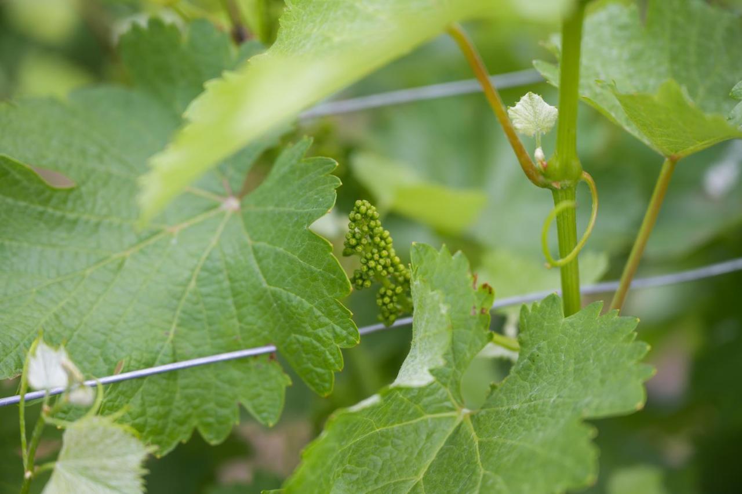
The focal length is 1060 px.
I'm wondering how far the vine tendril at (585, 235) is from the green grape leaf at (418, 194). Give it in cm. -> 17.2 centimeters
Determine the physical width of the leaf petiole at (496, 105). Give it in cm. -> 0.3 centimeters
Not the pixel distance, the real one: how far is the leaf petiole at (496, 105) from the green flower bud cluster at (377, 261)? Give it in cm. -> 6.2 centimeters
What's the depth of the green flower bud cluster at (377, 261) in this frame? Give it in cm. -> 34.1 centimeters
What is the longest measurement of the green flower bud cluster at (377, 261)? Give it in cm. -> 3.9 centimeters
